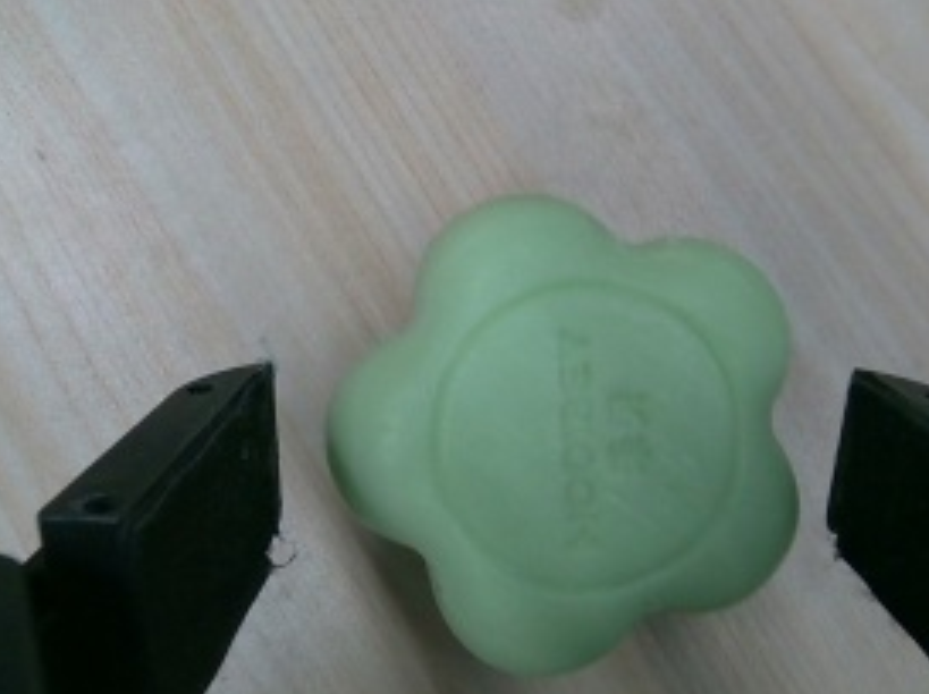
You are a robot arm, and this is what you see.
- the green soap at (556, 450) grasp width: 5.8 centimetres
